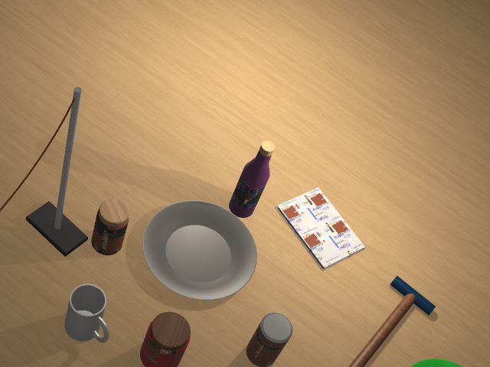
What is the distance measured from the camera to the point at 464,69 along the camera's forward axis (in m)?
2.504

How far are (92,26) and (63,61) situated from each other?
0.152 metres

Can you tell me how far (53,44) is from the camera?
215.5 centimetres

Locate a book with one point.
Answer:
(320, 228)

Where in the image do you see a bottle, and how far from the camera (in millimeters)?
(252, 182), 1880 millimeters

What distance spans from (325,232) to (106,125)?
0.575m

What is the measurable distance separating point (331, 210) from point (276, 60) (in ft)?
1.626

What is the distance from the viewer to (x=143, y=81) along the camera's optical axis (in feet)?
7.081

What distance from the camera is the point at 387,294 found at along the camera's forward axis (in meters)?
1.963

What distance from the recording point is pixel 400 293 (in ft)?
6.447

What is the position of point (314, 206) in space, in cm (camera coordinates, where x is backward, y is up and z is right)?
(-204.7, -5.4, 16.4)

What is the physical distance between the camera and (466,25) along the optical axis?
2628 mm

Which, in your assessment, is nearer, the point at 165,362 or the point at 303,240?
the point at 165,362

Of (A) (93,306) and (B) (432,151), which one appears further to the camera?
(B) (432,151)

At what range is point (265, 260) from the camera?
76.11 inches

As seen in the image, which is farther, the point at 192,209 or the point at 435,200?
the point at 435,200

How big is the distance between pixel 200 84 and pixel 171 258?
0.536 metres

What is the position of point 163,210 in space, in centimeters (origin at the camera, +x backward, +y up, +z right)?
(-191.5, -6.0, -18.1)

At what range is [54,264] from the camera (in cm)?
179.3
